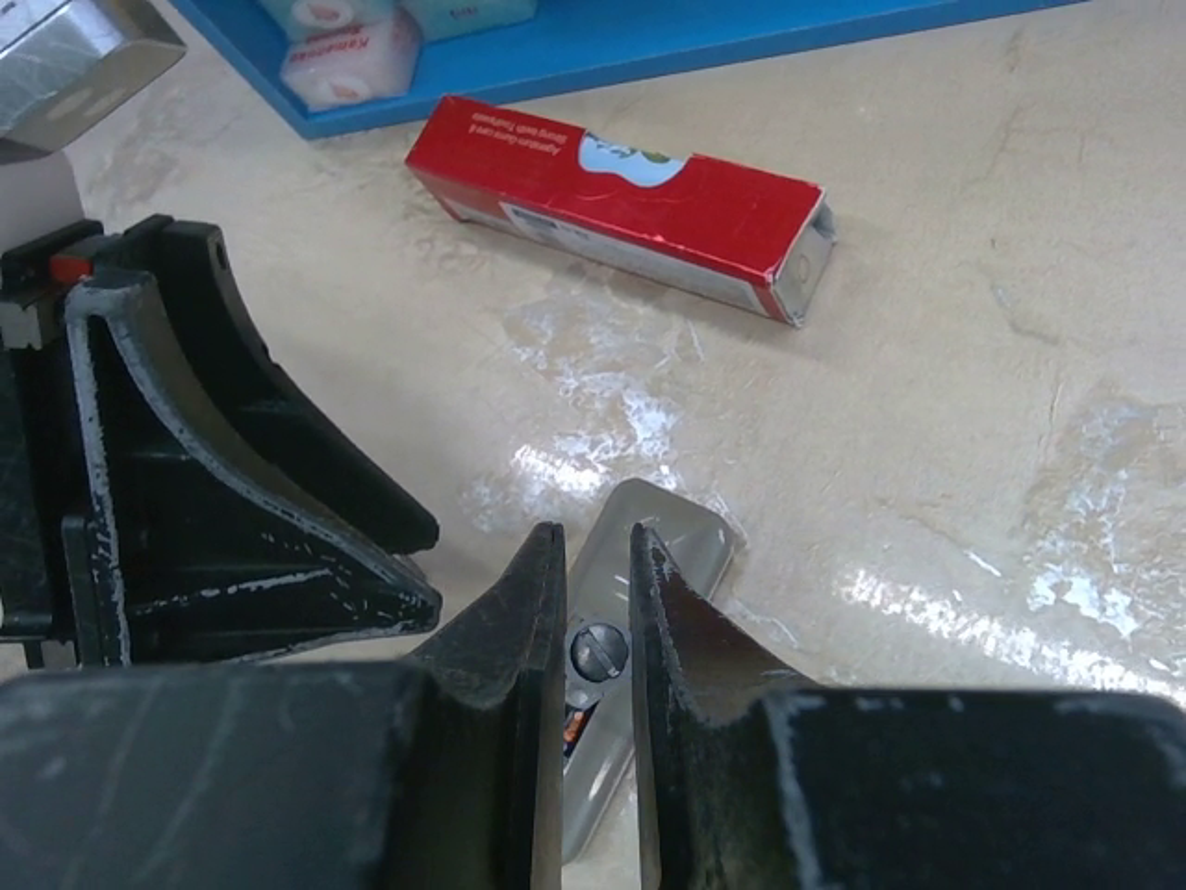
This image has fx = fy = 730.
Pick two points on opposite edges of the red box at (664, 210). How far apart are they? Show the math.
Real size ≈ 18.6 cm
Opposite edges: (421, 133), (826, 261)
Apparent size = sqrt((826 - 421)^2 + (261 - 133)^2) = 425 px
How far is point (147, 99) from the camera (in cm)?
51.4
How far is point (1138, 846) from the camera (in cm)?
2.9
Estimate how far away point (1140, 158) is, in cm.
26.4
